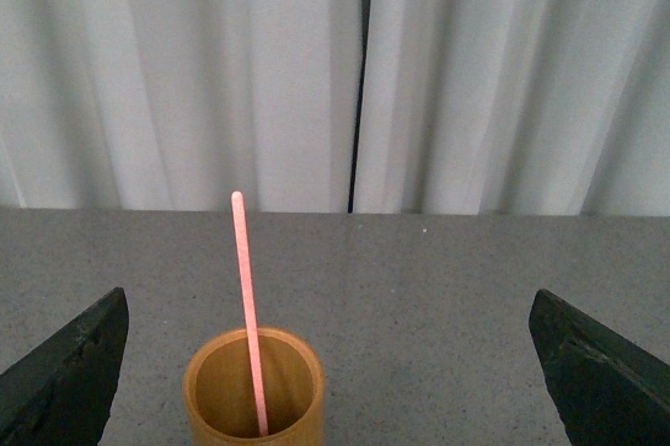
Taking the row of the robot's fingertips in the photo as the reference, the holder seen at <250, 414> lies below it.
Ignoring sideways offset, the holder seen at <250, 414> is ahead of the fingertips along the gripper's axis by 14 cm.
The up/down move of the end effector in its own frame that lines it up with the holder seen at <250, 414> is 23 cm down.
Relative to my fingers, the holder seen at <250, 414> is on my left.
